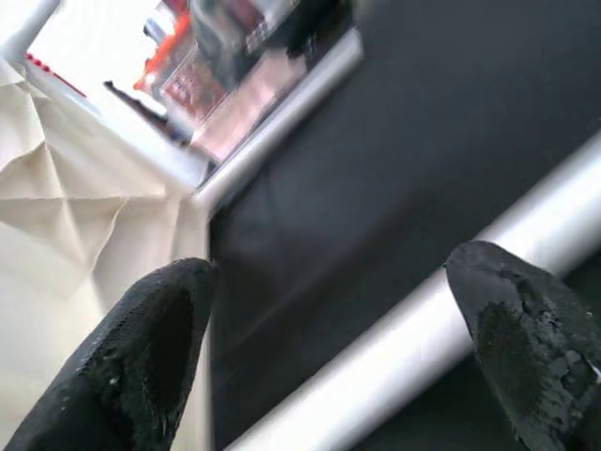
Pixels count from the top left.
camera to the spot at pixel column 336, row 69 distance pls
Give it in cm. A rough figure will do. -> About 59 cm.
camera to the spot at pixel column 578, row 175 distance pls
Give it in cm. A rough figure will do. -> About 19 cm.
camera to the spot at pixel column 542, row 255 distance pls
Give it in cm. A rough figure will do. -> About 18 cm.
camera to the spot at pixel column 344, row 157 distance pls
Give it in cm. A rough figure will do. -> About 42 cm.
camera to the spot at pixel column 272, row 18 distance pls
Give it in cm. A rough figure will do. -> About 99 cm.
